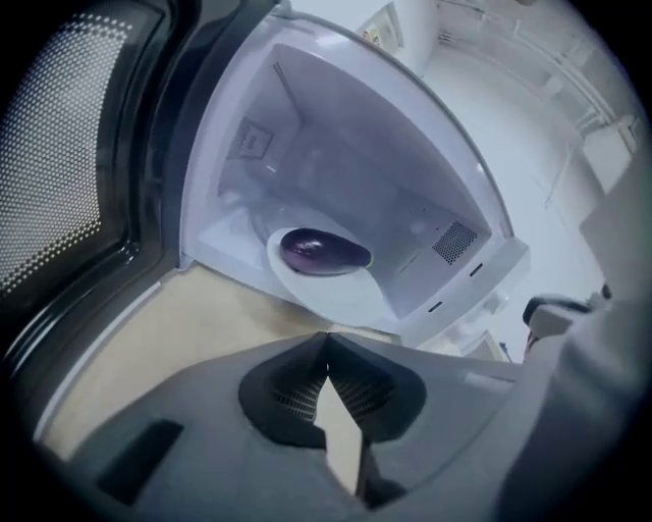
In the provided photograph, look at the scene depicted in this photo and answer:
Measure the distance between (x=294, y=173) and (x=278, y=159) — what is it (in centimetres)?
4.9

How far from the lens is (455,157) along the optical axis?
0.090 meters

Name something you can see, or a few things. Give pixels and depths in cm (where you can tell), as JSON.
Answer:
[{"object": "white turntable plate", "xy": [336, 295]}, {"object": "eggplant", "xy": [324, 252], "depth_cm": 14.3}]

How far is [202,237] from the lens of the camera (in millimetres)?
131

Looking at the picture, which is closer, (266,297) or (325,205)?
(266,297)

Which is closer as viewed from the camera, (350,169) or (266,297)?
(266,297)

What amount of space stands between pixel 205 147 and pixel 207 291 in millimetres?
142

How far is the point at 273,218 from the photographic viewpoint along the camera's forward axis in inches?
9.39

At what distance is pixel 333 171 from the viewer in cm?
32.2

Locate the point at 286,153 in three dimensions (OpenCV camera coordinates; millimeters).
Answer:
(-84, -223, 288)

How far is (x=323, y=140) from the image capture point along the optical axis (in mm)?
281

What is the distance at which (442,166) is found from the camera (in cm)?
10.7

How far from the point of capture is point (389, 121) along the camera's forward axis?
0.323 ft

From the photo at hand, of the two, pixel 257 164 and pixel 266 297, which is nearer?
pixel 266 297

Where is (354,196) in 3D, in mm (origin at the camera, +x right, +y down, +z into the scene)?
(67, -148, 353)

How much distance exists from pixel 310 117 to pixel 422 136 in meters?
0.232

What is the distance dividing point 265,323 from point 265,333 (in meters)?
0.012

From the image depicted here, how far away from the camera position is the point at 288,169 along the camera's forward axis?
314 millimetres
